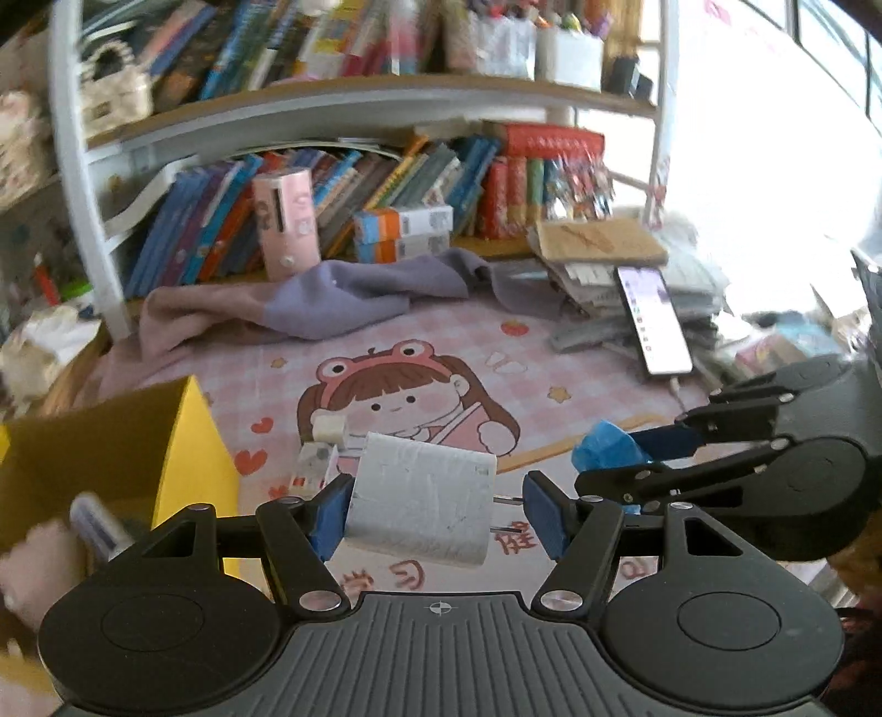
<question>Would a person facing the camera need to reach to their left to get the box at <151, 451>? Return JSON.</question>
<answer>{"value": "no"}</answer>
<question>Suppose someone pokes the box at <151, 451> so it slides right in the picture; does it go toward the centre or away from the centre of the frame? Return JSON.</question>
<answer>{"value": "toward the centre"}</answer>
